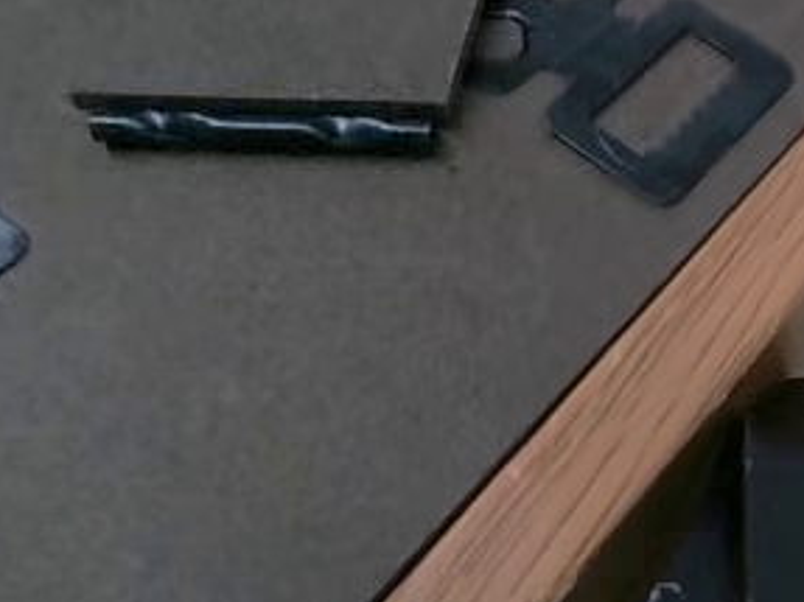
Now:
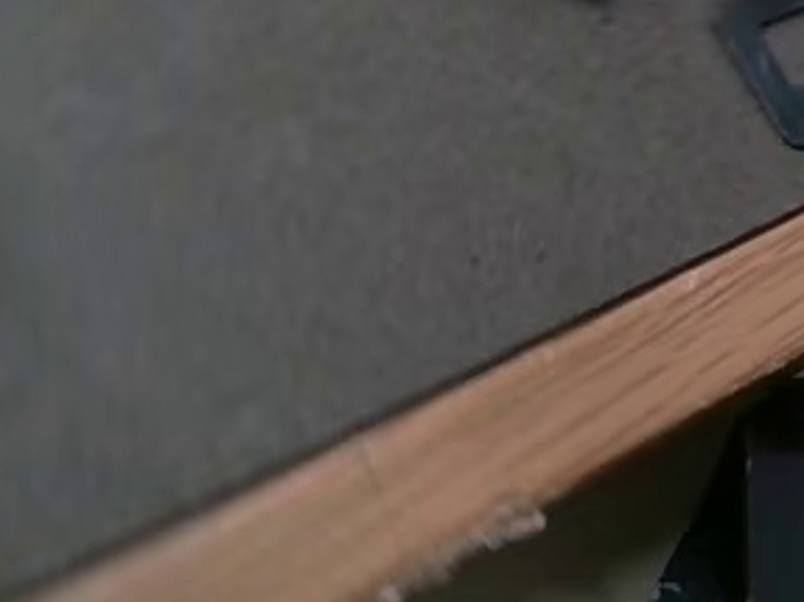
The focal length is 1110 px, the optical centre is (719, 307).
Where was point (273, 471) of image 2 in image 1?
moved
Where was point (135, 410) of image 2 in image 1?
moved
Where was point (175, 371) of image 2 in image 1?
moved
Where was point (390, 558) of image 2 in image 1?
moved
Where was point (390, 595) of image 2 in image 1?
on the gripper
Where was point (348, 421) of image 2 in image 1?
moved
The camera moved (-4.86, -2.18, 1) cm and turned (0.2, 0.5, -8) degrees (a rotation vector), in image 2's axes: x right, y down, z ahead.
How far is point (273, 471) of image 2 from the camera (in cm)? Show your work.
Same point in image 1: it moved, so can't triangulate
Estimated depth ≈ 7.1 cm
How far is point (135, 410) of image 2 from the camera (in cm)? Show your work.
Same point in image 1: it moved, so can't triangulate
Estimated depth ≈ 7.1 cm
